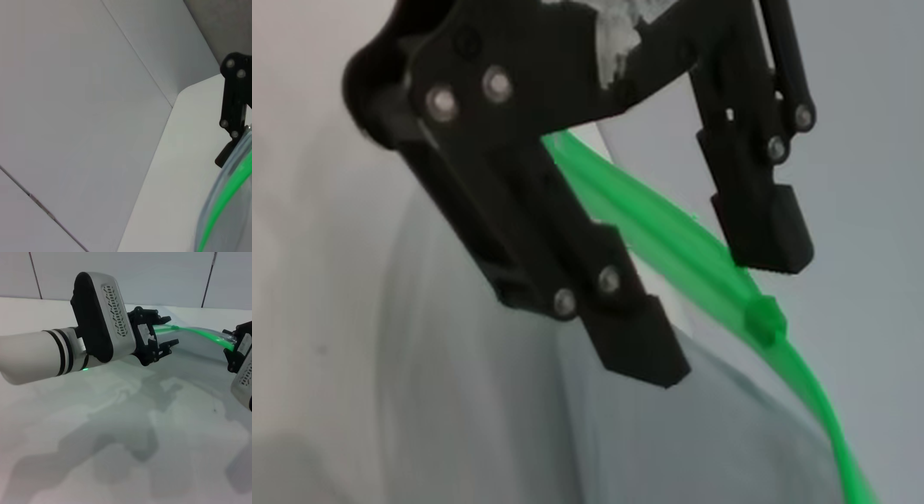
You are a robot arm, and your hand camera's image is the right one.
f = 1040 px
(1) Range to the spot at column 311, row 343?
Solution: about 0.315 m
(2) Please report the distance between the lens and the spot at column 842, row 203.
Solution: about 0.466 m
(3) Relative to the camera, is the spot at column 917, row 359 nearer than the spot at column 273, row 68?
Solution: no
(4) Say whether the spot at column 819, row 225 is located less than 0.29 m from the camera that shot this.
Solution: no
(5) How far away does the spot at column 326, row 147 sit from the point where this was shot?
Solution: about 0.366 m
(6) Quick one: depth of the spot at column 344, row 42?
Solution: about 0.405 m
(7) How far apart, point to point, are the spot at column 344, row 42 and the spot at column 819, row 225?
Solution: about 0.219 m
